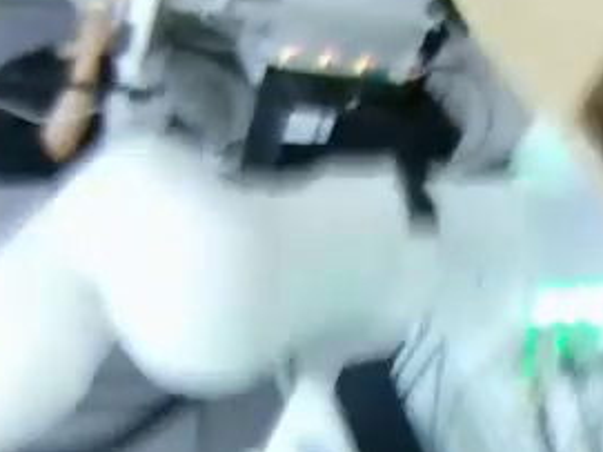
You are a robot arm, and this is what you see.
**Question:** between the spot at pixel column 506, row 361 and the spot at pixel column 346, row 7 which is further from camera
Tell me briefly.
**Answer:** The spot at pixel column 346, row 7 is further away.

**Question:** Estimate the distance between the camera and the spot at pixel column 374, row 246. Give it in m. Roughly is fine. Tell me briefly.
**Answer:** Around 0.53 m.

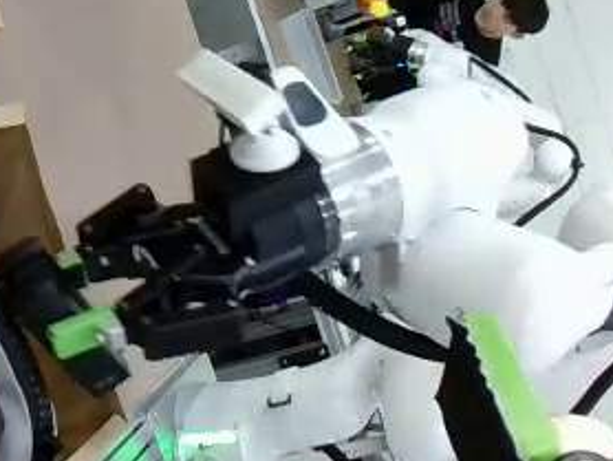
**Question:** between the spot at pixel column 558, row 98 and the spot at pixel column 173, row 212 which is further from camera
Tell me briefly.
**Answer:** The spot at pixel column 558, row 98 is further away.

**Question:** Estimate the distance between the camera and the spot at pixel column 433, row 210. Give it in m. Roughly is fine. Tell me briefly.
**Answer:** Around 0.53 m.

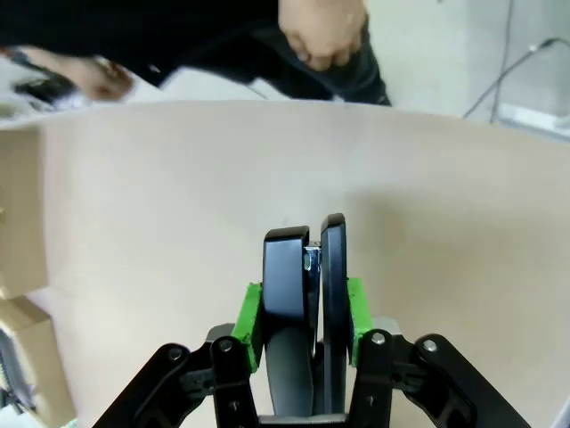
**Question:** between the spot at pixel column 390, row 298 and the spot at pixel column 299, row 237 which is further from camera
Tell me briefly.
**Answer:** The spot at pixel column 390, row 298 is further away.

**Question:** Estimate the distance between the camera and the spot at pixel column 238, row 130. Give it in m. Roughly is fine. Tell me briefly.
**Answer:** Around 0.26 m.

